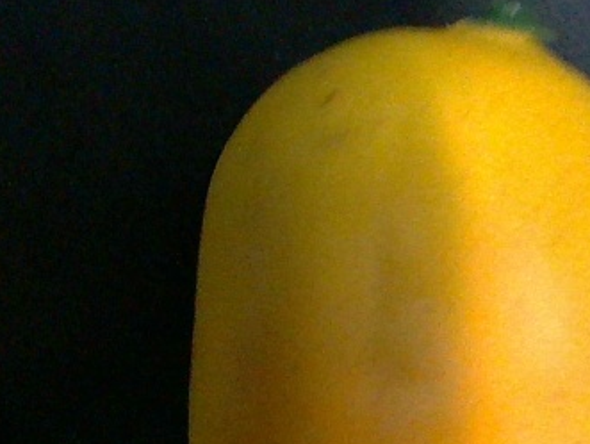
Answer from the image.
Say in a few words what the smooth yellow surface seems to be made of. Fruit skin
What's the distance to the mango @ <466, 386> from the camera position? approx. 2.3 inches
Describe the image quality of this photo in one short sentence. The photo is grainy and somewhat blurry.
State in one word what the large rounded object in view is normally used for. Eating
